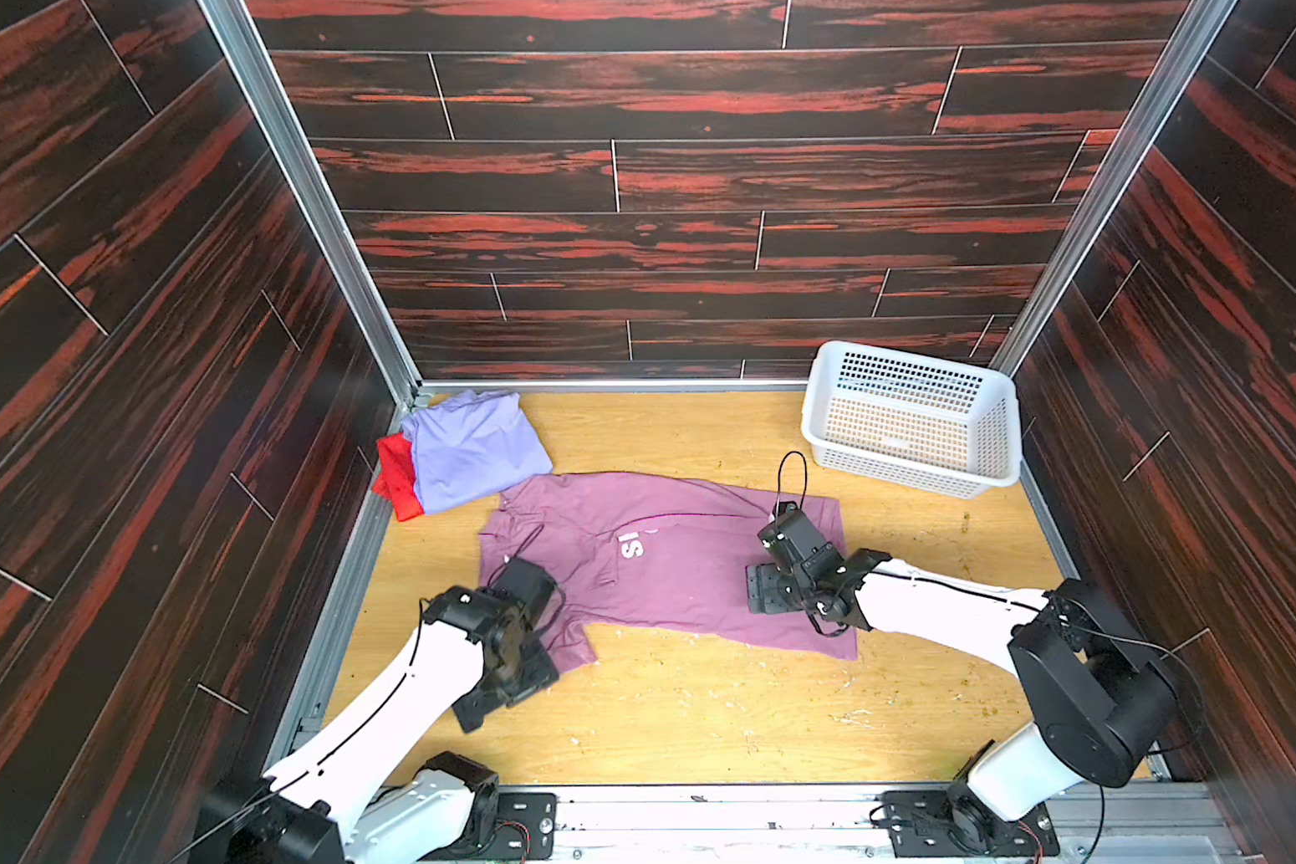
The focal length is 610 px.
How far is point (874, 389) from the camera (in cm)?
118.0
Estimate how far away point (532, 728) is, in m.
0.835
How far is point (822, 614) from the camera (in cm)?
67.0
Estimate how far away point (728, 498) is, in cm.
104.0
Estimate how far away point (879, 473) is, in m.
1.049
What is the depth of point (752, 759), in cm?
80.7
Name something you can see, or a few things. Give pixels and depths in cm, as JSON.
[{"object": "white perforated plastic basket", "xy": [926, 423], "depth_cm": 115.9}]
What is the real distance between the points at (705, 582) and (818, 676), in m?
0.212
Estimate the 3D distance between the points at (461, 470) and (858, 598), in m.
0.694
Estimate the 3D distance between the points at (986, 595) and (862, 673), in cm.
39.8
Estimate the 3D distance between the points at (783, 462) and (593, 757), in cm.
46.4
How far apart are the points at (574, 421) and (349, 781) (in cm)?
80.2
